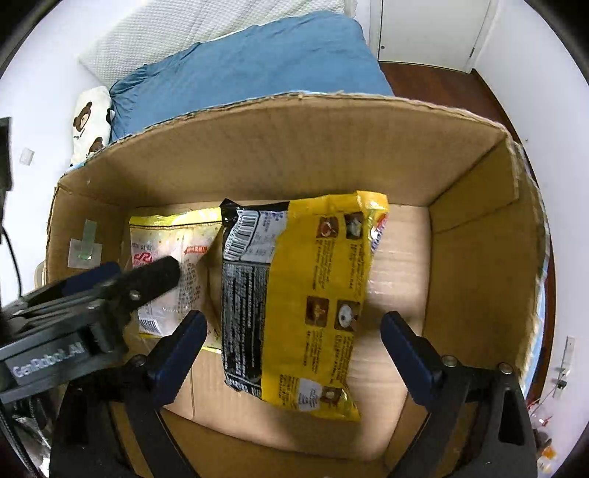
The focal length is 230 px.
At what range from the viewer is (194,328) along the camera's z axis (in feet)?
0.306

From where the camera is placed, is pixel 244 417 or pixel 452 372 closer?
pixel 452 372

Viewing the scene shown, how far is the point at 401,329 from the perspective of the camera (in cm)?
9.0

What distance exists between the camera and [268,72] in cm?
70.0

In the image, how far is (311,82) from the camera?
2.161 feet

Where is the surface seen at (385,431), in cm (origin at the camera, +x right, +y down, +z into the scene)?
(8.0, 15.7, 13.7)

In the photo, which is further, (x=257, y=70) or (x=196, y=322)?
(x=257, y=70)

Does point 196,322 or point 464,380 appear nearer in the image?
point 464,380

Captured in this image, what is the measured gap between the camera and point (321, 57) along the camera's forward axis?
0.673 metres

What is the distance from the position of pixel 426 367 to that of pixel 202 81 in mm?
1164

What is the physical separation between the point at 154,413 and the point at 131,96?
1582 millimetres

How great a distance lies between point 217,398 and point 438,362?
185mm

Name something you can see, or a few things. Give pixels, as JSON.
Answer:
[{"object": "black-and-yellow pack", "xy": [305, 294]}, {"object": "bear-print pillow", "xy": [88, 121]}, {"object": "open cardboard box", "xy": [294, 146]}]

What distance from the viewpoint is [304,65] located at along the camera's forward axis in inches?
26.66

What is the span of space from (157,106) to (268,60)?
573 mm

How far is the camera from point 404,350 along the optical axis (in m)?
0.081

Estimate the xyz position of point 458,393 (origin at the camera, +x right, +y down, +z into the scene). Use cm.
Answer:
(5.4, 4.6, 4.7)

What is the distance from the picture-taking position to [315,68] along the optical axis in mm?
668
